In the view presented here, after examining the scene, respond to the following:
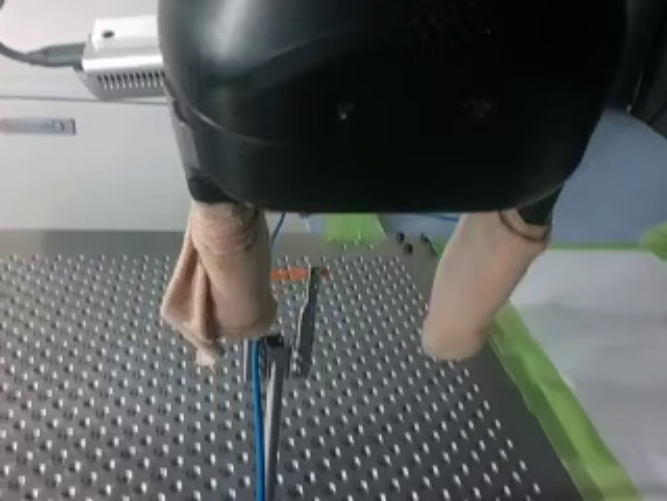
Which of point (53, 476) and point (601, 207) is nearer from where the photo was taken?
point (53, 476)

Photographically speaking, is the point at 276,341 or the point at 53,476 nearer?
the point at 276,341

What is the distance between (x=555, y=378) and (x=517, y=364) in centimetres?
3.0

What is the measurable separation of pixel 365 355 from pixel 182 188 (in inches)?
27.77

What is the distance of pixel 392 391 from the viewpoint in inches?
18.55

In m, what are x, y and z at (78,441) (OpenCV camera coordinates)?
(-0.161, 0.121, 0.395)

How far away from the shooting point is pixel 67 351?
477mm

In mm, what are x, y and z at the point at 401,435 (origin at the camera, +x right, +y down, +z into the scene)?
(46, 126, 430)

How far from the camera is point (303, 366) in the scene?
0.303 meters

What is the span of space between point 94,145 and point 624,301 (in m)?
0.840

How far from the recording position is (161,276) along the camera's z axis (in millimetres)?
596

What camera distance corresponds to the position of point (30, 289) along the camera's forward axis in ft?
1.812

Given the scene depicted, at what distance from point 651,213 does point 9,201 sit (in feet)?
3.299

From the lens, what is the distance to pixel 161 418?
42.0 cm

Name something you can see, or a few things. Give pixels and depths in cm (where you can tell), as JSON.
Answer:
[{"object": "blue cable", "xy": [259, 443]}, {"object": "clip", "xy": [276, 362], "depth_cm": 29.9}]

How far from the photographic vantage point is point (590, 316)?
61.4 cm

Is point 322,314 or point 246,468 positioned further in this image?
point 322,314

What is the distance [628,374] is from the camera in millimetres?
529
